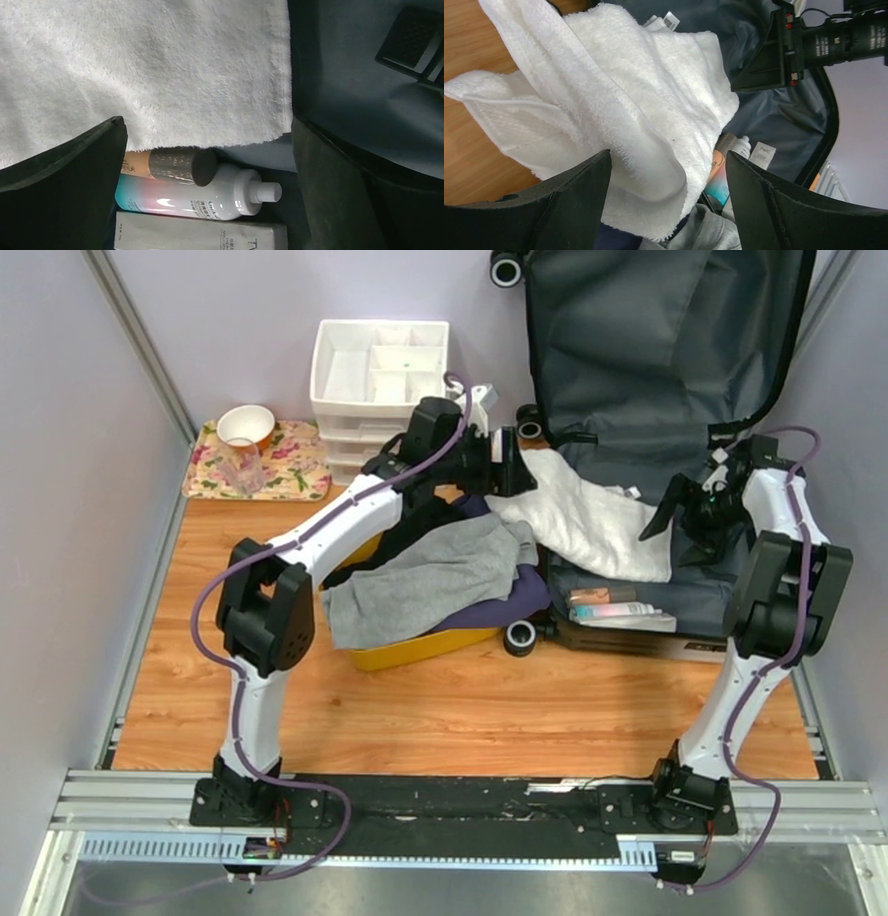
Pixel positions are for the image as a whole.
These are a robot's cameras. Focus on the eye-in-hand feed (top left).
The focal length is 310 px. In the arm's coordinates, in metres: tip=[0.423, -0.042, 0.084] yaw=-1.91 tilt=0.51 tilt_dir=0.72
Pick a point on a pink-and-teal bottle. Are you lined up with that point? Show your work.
Pink-and-teal bottle: at (194, 197)
Going straight down, the gripper lands at: (235, 71)
Offset right in the picture ≈ -0.020 m
Offset up in the picture ≈ -0.110 m
Picture right, in the arm's axes = (cos(yaw), sin(yaw)) = (cos(-1.91), sin(-1.91)) = (-0.333, -0.943)
Picture up, in the arm's axes = (-sin(yaw), cos(yaw)) = (0.943, -0.333)
Move = offset right × picture right + offset up × picture up = -0.020 × (-0.333, -0.943) + (-0.110) × (0.943, -0.333) = (-0.097, 0.055) m
Target = tip + move = (0.423, -0.042) + (-0.097, 0.055) = (0.326, 0.013) m
Length of the move = √((-0.097)² + 0.055²) = 0.112 m
Lined up (within 0.02 m)? 0.112 ≥ 0.02, so no
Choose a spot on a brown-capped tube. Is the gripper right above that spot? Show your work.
Brown-capped tube: at (169, 164)
Going straight down, the gripper lands at: (235, 71)
Offset right in the picture ≈ -0.041 m
Offset up in the picture ≈ -0.083 m
Picture right, in the arm's axes = (cos(yaw), sin(yaw)) = (cos(-1.91), sin(-1.91)) = (-0.333, -0.943)
Picture up, in the arm's axes = (-sin(yaw), cos(yaw)) = (0.943, -0.333)
Move = offset right × picture right + offset up × picture up = -0.041 × (-0.333, -0.943) + (-0.083) × (0.943, -0.333) = (-0.065, 0.066) m
Target = tip + move = (0.423, -0.042) + (-0.065, 0.066) = (0.358, 0.024) m
Length of the move = √((-0.065)² + 0.066²) = 0.093 m
Lined up (within 0.02 m)? 0.093 ≥ 0.02, so no
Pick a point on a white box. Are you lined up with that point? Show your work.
White box: at (201, 239)
Going straight down, the gripper lands at: (235, 71)
Offset right in the picture ≈ -0.007 m
Offset up in the picture ≈ -0.136 m
Picture right, in the arm's axes = (cos(yaw), sin(yaw)) = (cos(-1.91), sin(-1.91)) = (-0.333, -0.943)
Picture up, in the arm's axes = (-sin(yaw), cos(yaw)) = (0.943, -0.333)
Move = offset right × picture right + offset up × picture up = -0.007 × (-0.333, -0.943) + (-0.136) × (0.943, -0.333) = (-0.126, 0.052) m
Target = tip + move = (0.423, -0.042) + (-0.126, 0.052) = (0.297, 0.010) m
Length of the move = √((-0.126)² + 0.052²) = 0.136 m
Lined up (within 0.02 m)? 0.136 ≥ 0.02, so no
